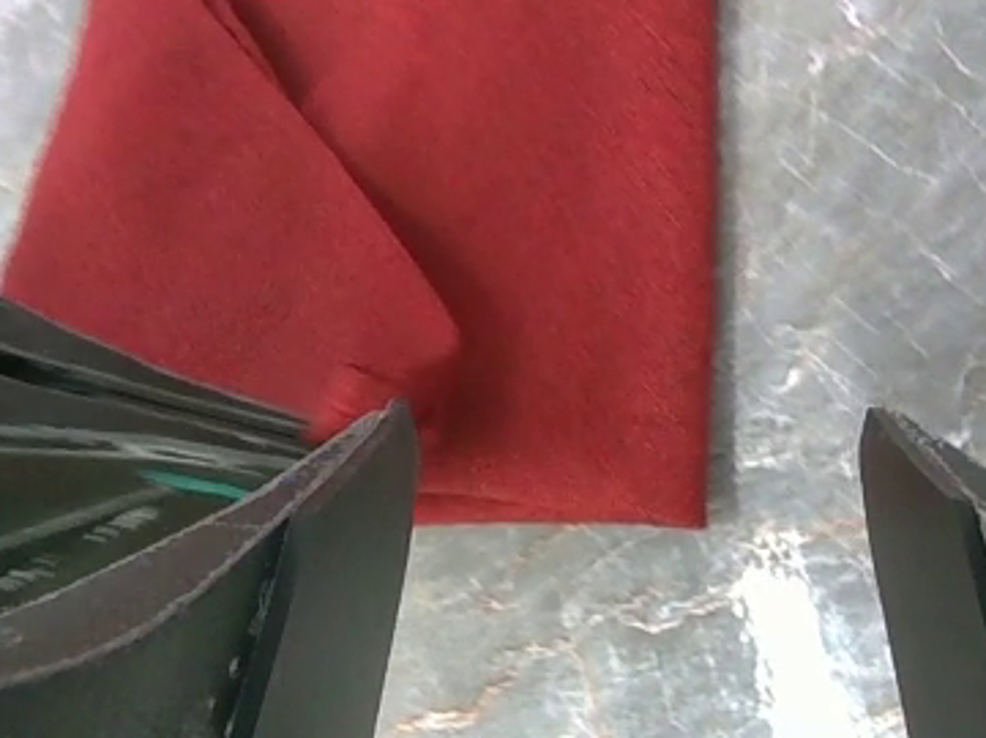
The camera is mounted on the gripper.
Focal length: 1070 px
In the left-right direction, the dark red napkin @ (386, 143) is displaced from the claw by 70 mm to the left.
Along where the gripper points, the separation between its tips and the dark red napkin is 143 mm.
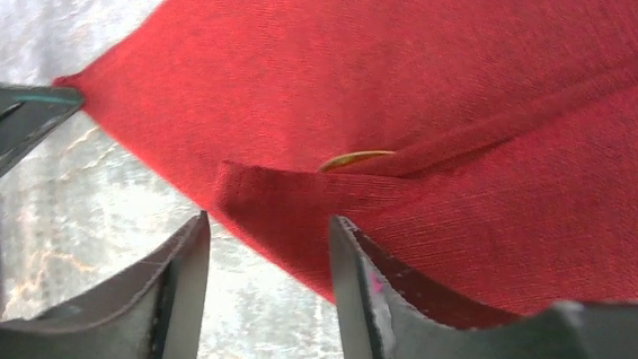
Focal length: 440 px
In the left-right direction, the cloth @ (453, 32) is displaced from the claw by 68 mm to the right.
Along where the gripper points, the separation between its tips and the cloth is 60 mm.
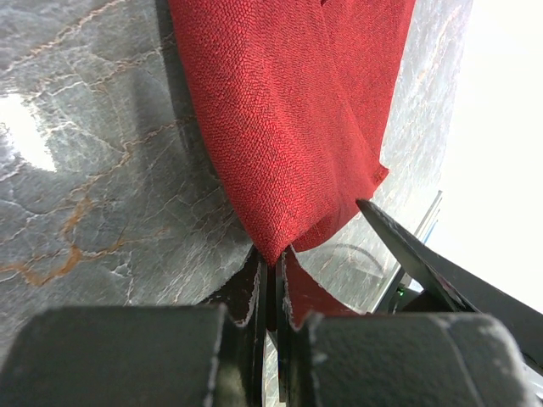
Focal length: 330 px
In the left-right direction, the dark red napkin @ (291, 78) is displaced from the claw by 9 mm to the right.
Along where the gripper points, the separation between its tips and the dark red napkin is 71 mm.
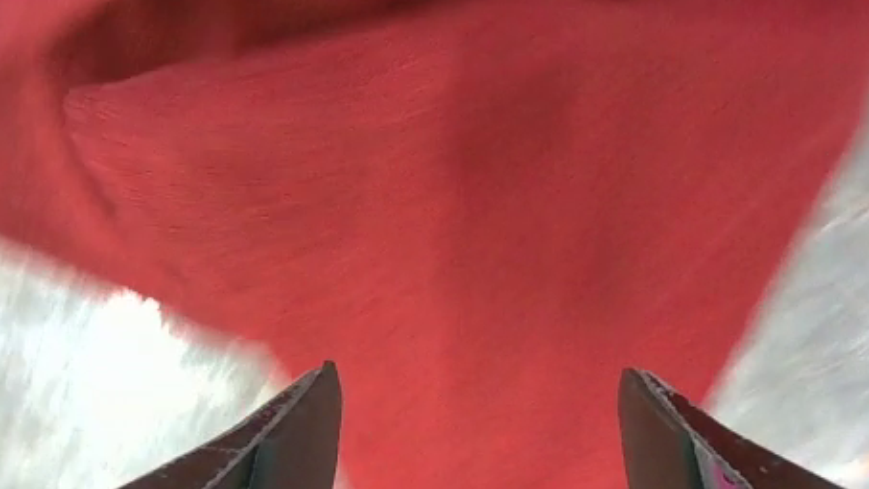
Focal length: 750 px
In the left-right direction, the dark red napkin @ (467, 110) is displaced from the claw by 4 mm to the left.
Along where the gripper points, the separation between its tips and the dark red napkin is 106 mm.
